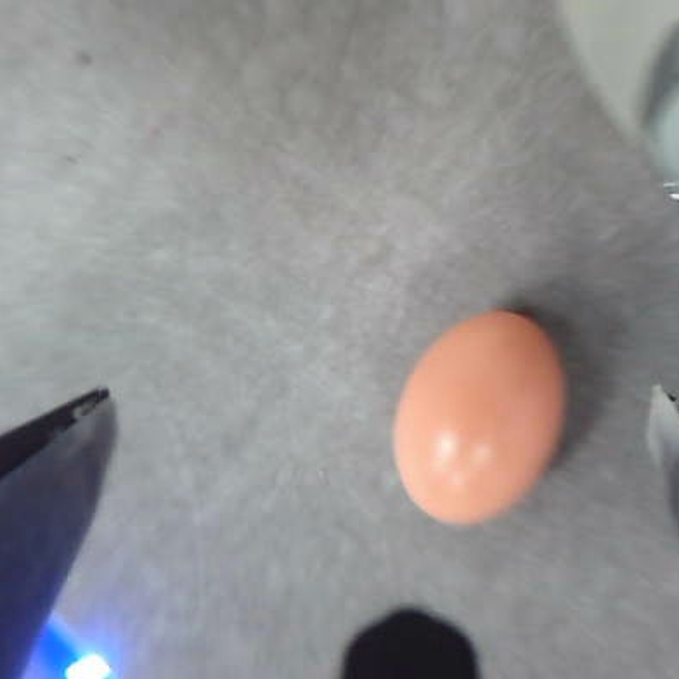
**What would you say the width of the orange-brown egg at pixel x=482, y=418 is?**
Roughly 47 mm

